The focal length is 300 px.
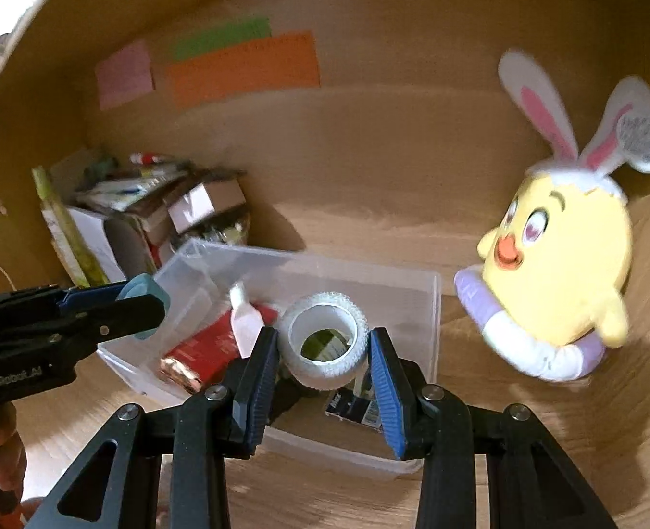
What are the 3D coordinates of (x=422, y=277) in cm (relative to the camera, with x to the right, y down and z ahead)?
(8.4, 1.1, 24.5)

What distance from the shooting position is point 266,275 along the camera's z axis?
0.297 meters

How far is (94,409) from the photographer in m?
0.216

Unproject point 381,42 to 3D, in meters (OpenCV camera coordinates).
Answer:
(0.055, -0.212, 0.222)

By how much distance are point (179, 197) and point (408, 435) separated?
34.2 centimetres

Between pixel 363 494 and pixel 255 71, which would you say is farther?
pixel 255 71

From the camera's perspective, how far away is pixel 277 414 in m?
0.214

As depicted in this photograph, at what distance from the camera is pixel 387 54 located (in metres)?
0.229

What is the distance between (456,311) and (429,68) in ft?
0.825

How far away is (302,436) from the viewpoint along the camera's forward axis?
0.209 m

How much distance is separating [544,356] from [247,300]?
278mm

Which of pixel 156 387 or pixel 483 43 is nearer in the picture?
pixel 156 387

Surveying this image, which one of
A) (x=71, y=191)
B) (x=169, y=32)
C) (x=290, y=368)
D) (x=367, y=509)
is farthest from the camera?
(x=71, y=191)

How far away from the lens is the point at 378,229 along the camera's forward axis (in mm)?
356

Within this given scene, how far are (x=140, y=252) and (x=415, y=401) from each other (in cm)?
38.5

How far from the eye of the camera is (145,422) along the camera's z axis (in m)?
0.062

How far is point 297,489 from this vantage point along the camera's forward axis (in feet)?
0.568

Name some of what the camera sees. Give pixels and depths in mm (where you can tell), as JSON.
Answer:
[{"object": "white tape roll", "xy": [324, 354]}, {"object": "yellow bunny plush", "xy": [557, 262], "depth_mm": 160}, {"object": "red packet", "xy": [202, 349], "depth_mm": 254}, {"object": "white tube", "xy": [245, 320], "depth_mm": 288}]
